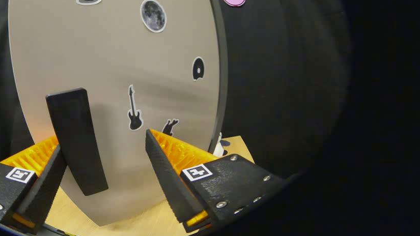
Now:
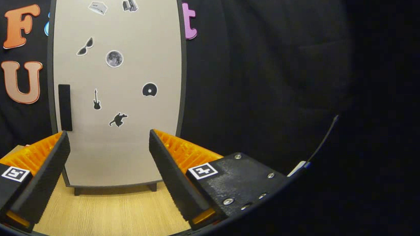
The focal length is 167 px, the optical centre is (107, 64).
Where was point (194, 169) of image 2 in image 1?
on the gripper
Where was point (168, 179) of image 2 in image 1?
on the gripper
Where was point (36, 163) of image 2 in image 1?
on the gripper
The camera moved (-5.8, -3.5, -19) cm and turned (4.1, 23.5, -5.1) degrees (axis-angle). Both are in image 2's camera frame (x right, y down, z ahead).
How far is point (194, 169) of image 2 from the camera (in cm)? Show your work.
Same point in image 1: it moves with the camera, so can't triangulate
Depth by eye: about 6.4 cm
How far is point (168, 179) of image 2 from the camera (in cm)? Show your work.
Same point in image 1: it moves with the camera, so can't triangulate
Depth by eye: about 7.8 cm
